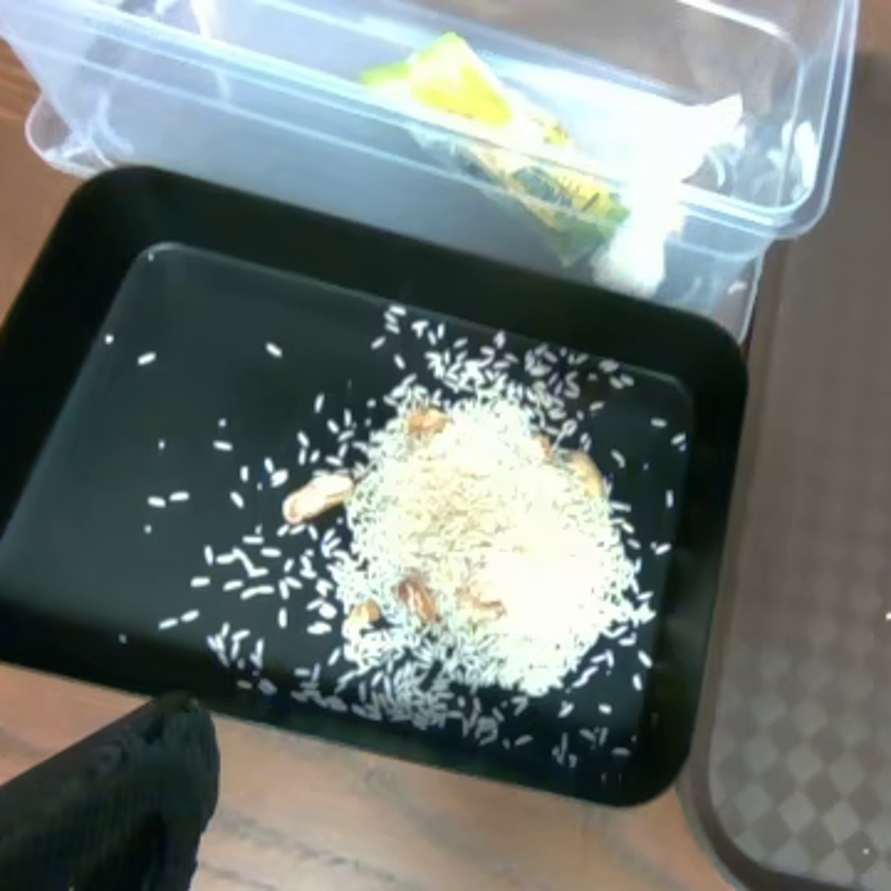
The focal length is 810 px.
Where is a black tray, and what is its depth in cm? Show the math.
Pixel: (38, 565)
Opposite edges: (266, 722), (384, 233)
Span in the image = √((384 − 266)² + (722 − 233)²) = 503 px
Physical span ≈ 19.2 cm
Depth = focal length × physical span ÷ span in the image = 810 × 19.2 ÷ 503 = 30.9 cm
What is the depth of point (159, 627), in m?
0.29
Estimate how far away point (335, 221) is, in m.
0.32
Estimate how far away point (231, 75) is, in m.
0.27
